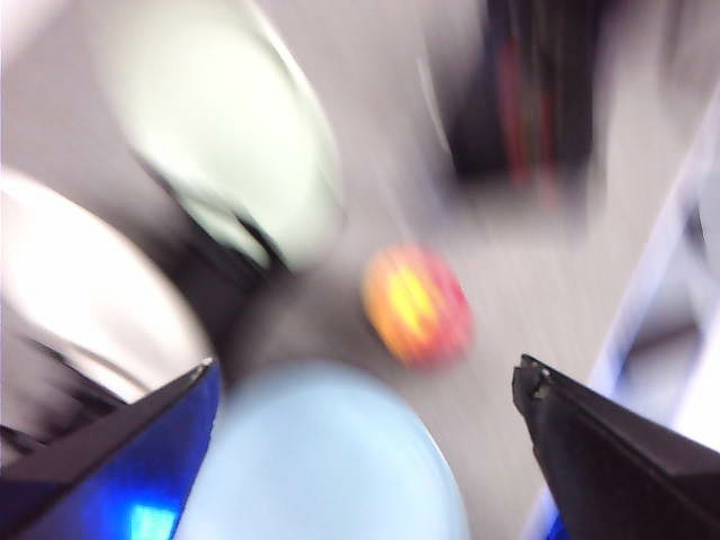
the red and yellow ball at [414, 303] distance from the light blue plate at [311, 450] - 14.1 cm
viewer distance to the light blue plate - 39.5 cm
